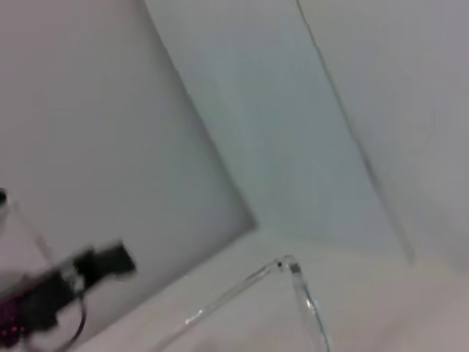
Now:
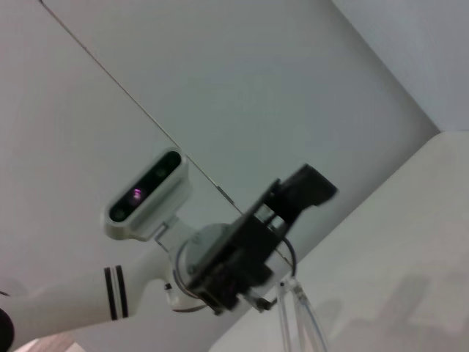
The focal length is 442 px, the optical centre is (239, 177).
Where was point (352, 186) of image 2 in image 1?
[177, 256]
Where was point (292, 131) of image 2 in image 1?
[128, 193]
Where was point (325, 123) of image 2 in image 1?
[162, 191]
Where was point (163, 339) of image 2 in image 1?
out of view
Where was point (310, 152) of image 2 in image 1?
[142, 217]
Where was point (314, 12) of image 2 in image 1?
[170, 90]
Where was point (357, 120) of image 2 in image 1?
[192, 195]
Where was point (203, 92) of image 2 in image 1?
[42, 136]
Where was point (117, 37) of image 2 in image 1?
out of view
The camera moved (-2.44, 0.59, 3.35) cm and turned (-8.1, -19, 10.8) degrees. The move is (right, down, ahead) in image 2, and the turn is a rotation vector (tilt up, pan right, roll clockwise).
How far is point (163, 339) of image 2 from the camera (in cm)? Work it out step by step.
Match in image 1: out of view, so can't triangulate
Depth ≈ 77.4 cm
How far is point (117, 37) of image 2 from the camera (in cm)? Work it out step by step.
Match in image 1: out of view, so can't triangulate
Depth ≈ 70.7 cm
